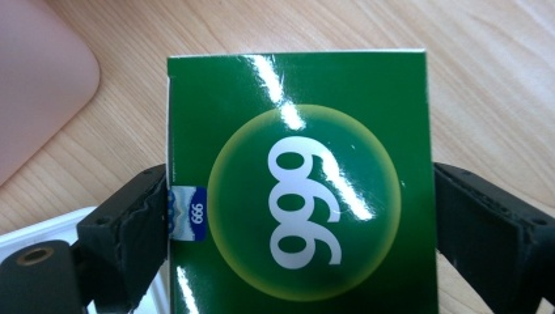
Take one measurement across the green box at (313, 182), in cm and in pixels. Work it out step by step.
Real size ≈ 7.2 cm
Edge pixels: (171, 186), (432, 180)
Size in pixels = √((432 − 171)² + (186 − 180)²) = 261 px
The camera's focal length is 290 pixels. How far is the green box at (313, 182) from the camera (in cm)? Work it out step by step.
Distance = focal length × real size ÷ size in pixels = 290 × 7.2 ÷ 261 = 8.0 cm
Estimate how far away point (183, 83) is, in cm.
7.9
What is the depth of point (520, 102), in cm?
15.7
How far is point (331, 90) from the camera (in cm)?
7.8
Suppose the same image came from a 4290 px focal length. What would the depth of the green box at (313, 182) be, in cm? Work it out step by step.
Distance = focal length × real size ÷ size in pixels = 4290 × 7.2 ÷ 261 = 118.3 cm
